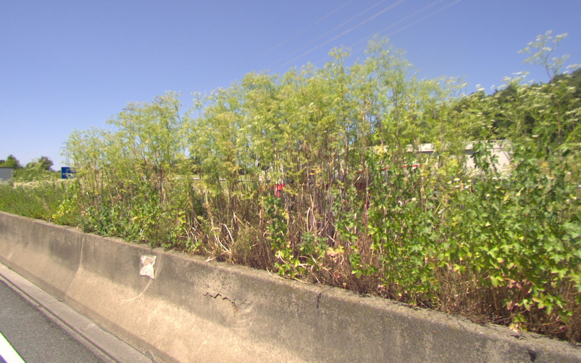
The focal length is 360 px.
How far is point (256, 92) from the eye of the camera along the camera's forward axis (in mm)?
3462

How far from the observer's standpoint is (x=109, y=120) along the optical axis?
4.17 m

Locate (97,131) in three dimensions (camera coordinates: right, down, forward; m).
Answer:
(-2.85, -0.72, 5.05)

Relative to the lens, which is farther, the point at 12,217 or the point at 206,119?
the point at 12,217

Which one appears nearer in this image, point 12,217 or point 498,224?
point 498,224

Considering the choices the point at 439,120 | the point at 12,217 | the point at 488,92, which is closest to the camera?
the point at 488,92

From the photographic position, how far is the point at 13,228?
6509mm

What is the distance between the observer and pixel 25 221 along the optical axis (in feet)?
20.0

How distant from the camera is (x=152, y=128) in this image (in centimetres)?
444

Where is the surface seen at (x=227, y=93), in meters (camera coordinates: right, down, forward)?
(-0.80, -1.08, 4.41)

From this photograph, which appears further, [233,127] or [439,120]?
[233,127]

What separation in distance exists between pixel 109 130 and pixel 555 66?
17.1ft

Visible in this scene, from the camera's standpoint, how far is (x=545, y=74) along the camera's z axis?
2256mm

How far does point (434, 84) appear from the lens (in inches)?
99.1

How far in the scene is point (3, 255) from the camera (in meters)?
6.33

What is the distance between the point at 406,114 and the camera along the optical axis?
2.85 metres

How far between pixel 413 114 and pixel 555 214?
1020mm

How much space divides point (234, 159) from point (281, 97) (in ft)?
3.26

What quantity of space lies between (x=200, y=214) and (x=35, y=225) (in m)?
3.48

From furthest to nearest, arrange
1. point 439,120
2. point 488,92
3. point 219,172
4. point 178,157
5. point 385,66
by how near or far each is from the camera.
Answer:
point 178,157
point 219,172
point 439,120
point 385,66
point 488,92

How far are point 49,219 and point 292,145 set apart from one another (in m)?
5.29

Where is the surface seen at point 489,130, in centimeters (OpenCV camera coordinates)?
(143, -36, 266)

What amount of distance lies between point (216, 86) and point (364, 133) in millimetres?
1590
